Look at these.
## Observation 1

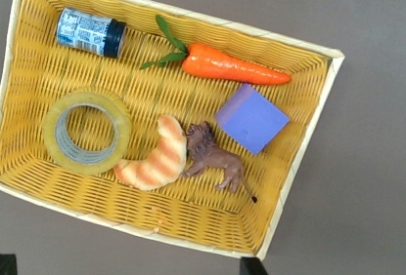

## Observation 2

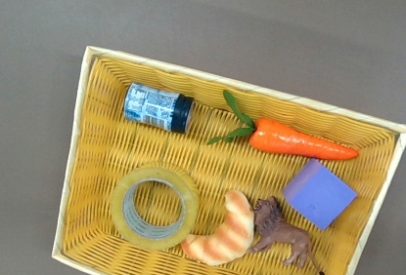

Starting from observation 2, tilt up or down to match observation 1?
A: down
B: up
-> A
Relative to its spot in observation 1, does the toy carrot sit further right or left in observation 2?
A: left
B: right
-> B
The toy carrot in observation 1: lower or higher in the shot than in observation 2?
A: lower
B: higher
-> B
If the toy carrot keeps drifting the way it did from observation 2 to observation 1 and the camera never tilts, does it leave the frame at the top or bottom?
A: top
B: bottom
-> A
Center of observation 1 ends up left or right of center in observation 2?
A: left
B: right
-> B
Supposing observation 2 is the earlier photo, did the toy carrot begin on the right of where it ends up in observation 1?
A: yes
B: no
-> A
